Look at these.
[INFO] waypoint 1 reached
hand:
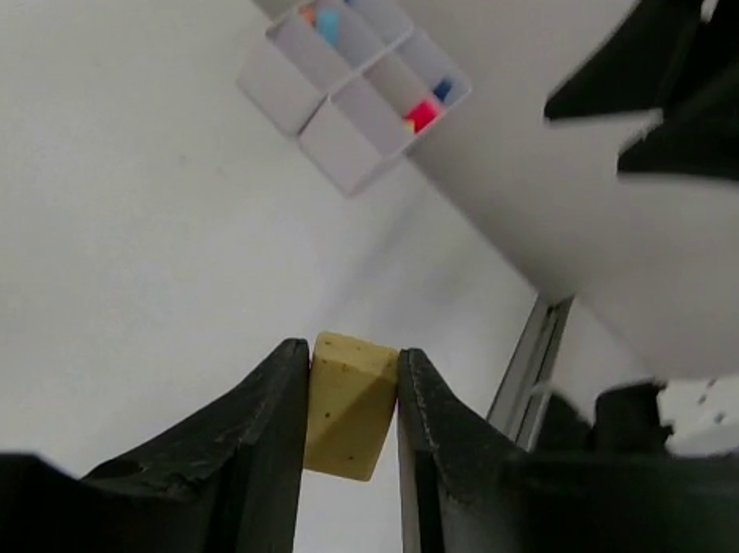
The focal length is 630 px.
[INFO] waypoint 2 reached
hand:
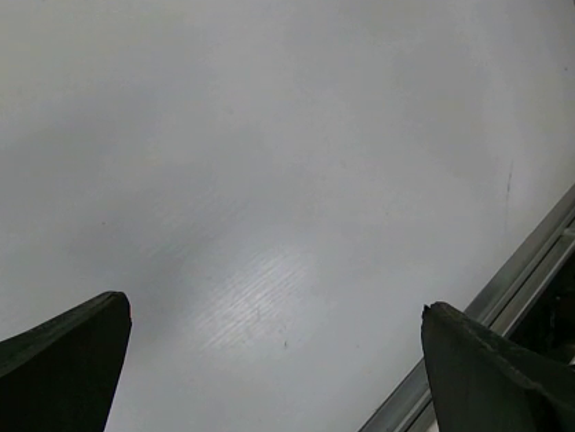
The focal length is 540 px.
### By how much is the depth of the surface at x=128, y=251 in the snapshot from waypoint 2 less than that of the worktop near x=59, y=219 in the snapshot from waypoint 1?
0.148m.

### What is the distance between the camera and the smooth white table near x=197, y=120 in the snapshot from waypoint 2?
0.366m.

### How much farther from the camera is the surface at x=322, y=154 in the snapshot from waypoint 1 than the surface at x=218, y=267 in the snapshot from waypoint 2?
0.321m.

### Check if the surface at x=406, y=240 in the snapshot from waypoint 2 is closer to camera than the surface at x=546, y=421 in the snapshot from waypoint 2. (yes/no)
No.

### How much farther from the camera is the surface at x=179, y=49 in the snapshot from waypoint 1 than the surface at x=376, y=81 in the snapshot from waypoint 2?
0.212m.

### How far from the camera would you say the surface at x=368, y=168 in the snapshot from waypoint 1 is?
0.674m.

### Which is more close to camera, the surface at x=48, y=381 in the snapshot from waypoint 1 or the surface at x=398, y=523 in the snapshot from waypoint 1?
The surface at x=48, y=381 in the snapshot from waypoint 1.

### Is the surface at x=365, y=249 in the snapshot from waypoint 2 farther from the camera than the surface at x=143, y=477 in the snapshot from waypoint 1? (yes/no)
Yes.

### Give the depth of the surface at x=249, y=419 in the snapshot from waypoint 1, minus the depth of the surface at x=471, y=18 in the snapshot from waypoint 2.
-0.441m.

